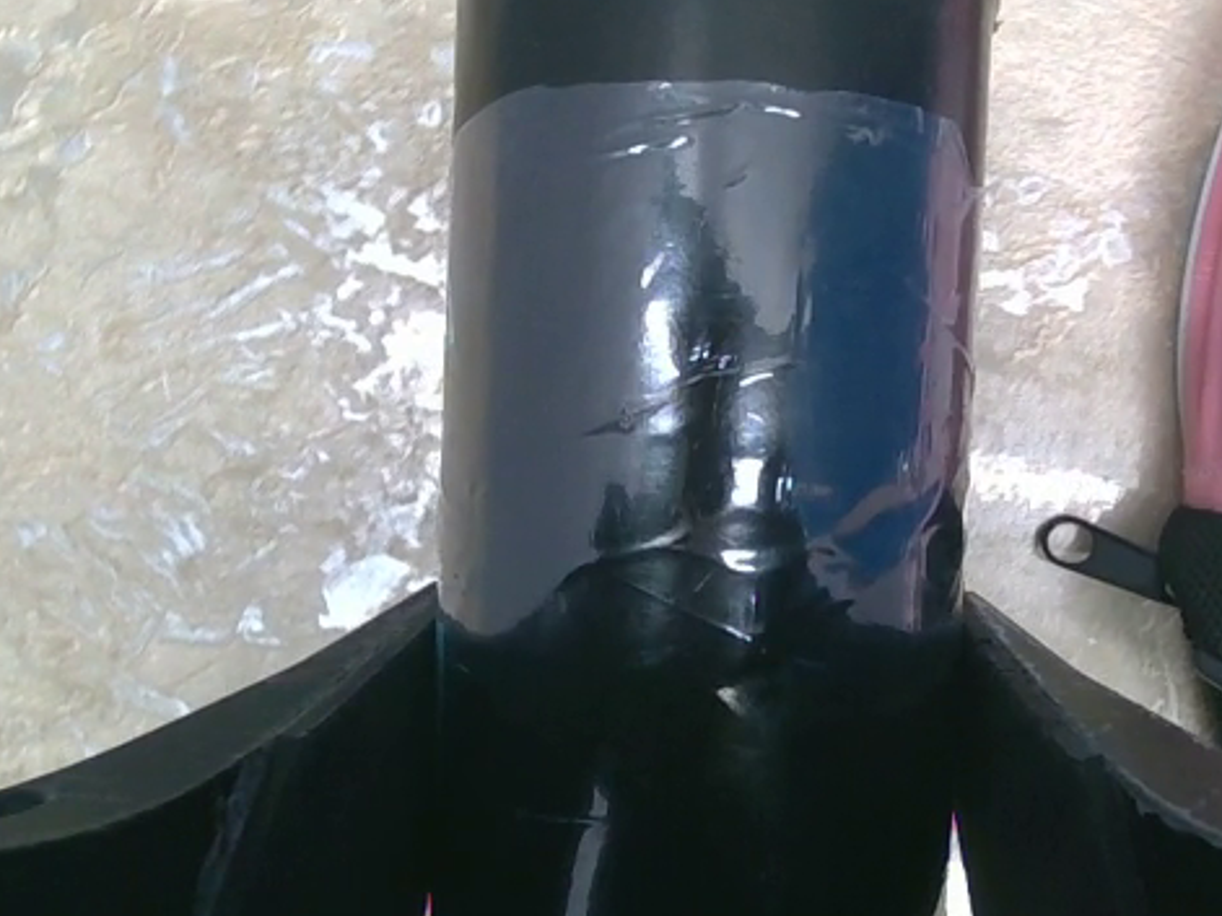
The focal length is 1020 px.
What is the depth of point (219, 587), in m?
0.162
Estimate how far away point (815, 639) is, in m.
0.102
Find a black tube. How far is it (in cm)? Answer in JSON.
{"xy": [725, 58], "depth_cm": 9.6}
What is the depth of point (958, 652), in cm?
12.2
